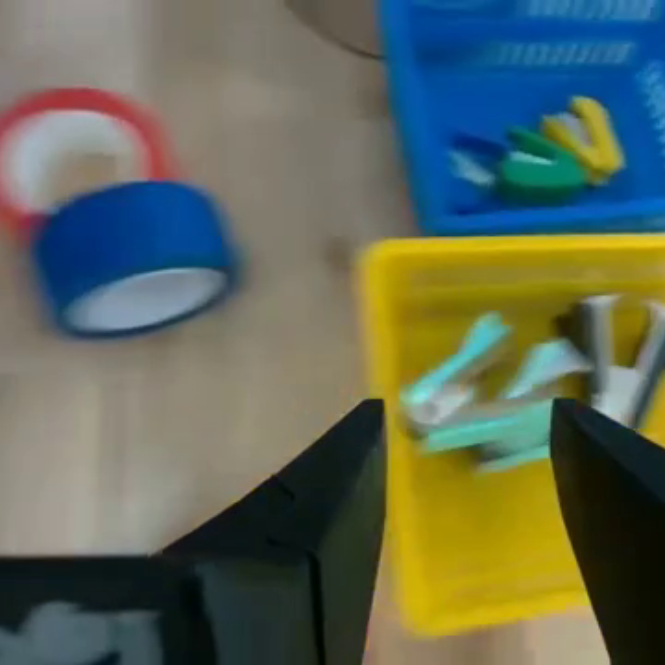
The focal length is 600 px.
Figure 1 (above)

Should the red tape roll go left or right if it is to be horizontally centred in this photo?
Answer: right
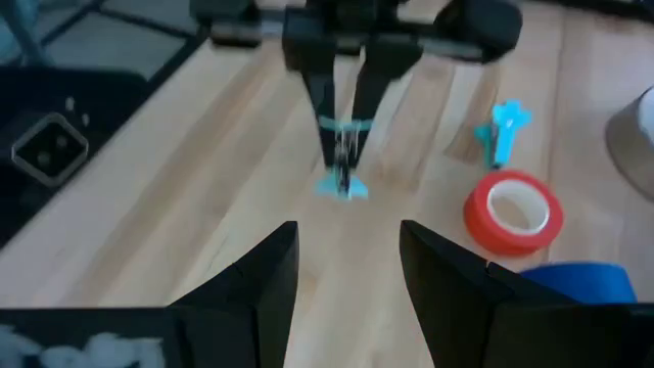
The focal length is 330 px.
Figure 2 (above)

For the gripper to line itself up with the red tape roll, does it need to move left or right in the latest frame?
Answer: right
